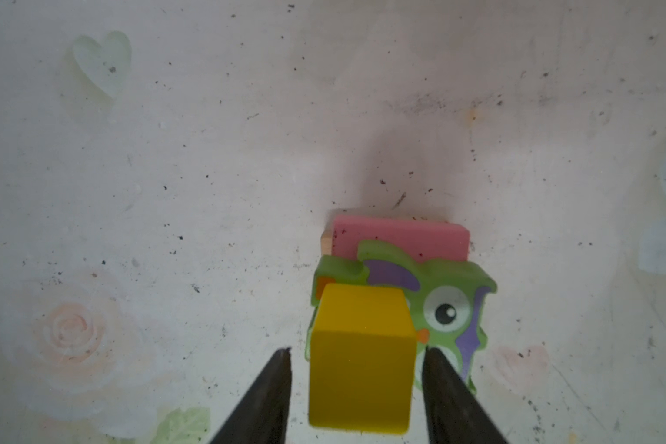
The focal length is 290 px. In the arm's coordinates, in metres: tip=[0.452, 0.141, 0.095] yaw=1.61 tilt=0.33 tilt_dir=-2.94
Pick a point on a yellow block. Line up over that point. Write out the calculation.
Yellow block: at (361, 355)
Where the gripper would land: (354, 365)
Offset right in the image ≈ 0.002 m
Offset up in the image ≈ 0.012 m
Image right, in the arm's axes = (cos(yaw), sin(yaw)) = (cos(1.61), sin(1.61)) = (-0.039, 0.999)
Image up, in the arm's axes = (-sin(yaw), cos(yaw)) = (-0.999, -0.039)
Move = offset right × image right + offset up × image up = 0.002 × (-0.039, 0.999) + 0.012 × (-0.999, -0.039) = (-0.012, 0.002) m
New position = tip + move = (0.452, 0.141) + (-0.012, 0.002) = (0.440, 0.143) m
Length of the move = √((-0.012)² + 0.002²) = 0.012 m
Lined up already (within 0.02 m)? 0.012 < 0.02, so yes
